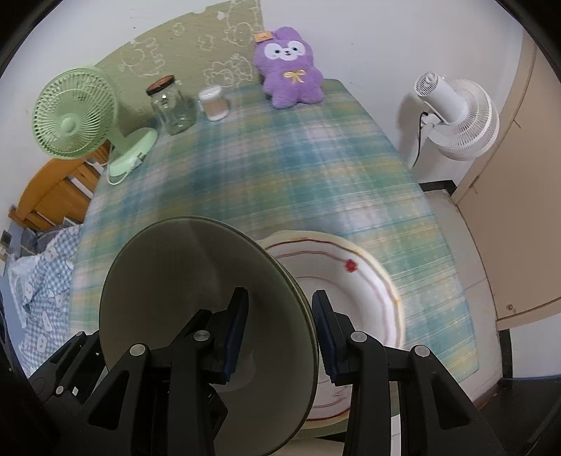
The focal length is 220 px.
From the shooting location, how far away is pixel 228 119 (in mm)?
426

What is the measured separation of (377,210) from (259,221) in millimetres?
166

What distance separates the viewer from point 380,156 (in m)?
0.323

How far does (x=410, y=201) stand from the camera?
278 millimetres

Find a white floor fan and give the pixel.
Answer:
(456, 115)

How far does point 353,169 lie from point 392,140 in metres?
0.595

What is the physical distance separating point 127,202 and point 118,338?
36.9 centimetres

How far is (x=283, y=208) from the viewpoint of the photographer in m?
0.300

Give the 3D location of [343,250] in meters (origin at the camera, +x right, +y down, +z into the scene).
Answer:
(0.064, 0.010, 0.208)

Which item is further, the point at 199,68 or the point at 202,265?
the point at 199,68

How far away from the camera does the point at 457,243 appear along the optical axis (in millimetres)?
926

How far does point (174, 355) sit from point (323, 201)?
0.273 metres

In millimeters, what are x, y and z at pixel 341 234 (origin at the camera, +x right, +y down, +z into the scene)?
(81, -8, 271)

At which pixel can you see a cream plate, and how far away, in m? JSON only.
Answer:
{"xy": [326, 423], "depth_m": 0.138}

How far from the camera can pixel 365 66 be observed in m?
0.438

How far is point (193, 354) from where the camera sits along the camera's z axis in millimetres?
66

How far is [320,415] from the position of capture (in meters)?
0.143

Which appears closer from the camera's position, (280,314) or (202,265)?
(280,314)
